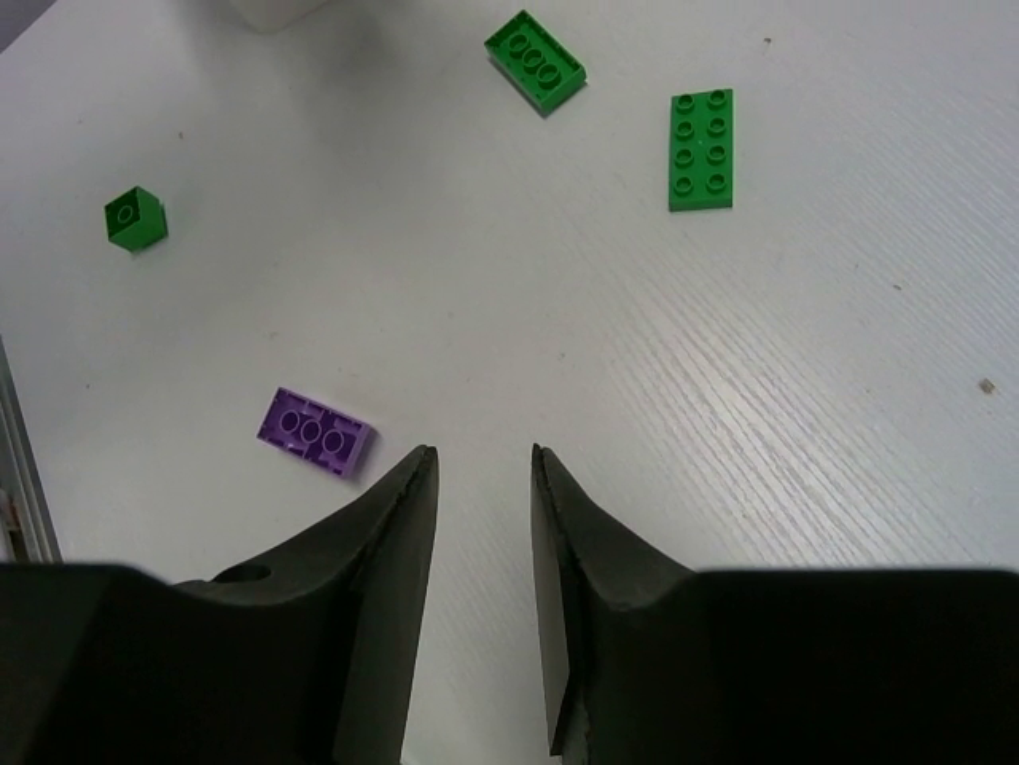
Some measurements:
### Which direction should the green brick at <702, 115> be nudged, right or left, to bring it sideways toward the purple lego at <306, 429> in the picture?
left

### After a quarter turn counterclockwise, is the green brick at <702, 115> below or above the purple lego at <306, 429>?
above

